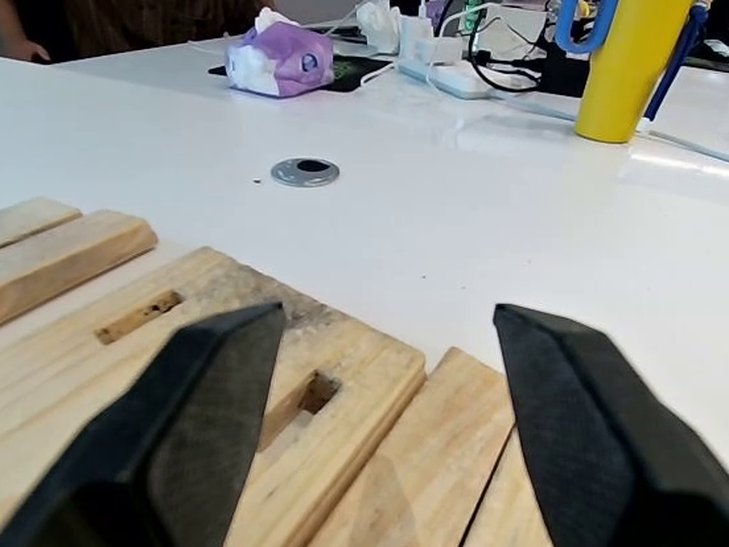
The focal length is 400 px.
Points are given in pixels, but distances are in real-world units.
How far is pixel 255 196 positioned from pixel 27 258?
0.15 m

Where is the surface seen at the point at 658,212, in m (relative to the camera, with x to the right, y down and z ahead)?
(0.243, -0.051, 0.328)

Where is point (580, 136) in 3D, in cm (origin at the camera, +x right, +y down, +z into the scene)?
(26.2, -16.5, 49.1)

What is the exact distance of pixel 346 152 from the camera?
0.41m

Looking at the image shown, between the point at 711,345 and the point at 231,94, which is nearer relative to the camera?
the point at 711,345

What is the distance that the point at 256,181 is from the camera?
0.34 metres

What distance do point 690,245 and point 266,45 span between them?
541mm

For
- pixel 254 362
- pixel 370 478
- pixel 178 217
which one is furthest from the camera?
pixel 178 217

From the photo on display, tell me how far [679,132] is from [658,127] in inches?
1.01

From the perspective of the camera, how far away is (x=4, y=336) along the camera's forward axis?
19.0 cm

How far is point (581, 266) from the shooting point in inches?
10.07

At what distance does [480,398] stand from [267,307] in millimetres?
90

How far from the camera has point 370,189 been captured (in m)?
0.34

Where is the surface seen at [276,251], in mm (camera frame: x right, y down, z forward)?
(-55, -13, 255)

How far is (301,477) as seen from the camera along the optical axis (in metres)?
0.11

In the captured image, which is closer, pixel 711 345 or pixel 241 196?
pixel 711 345

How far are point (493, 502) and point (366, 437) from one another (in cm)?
4.2

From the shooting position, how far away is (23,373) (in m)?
0.15

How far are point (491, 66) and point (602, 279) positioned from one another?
584 mm

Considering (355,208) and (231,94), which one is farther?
(231,94)

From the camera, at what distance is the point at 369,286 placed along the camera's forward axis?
0.757ft

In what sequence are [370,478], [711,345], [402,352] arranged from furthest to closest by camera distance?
1. [711,345]
2. [402,352]
3. [370,478]

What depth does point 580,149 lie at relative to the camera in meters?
0.45
